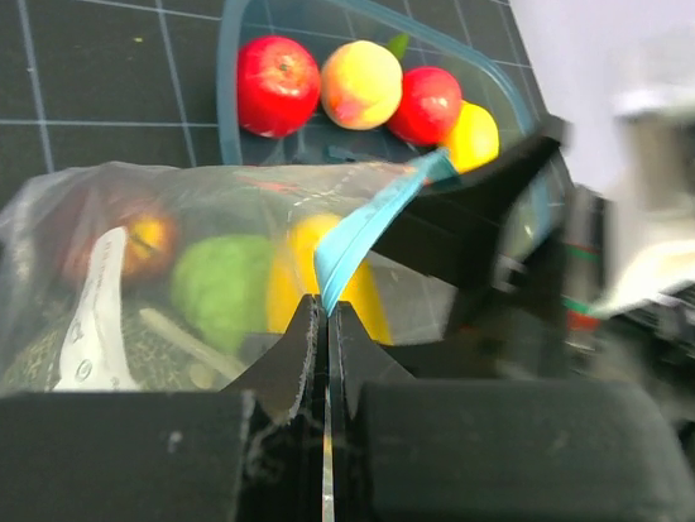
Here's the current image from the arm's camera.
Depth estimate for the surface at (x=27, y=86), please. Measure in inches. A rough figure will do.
13in
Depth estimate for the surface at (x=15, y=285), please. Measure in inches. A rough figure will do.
12in
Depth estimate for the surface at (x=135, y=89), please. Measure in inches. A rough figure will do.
15in
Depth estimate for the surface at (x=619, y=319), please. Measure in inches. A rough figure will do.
7in
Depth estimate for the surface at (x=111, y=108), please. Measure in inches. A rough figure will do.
15in
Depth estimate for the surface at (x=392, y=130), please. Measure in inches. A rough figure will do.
20in
